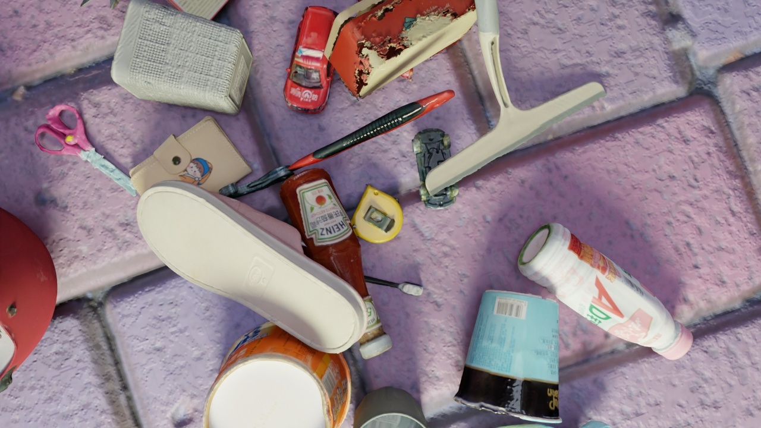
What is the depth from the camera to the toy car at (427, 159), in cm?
60.9
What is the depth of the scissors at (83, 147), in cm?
61.3
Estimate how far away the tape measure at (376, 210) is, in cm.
60.8
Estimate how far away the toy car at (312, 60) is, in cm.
60.8
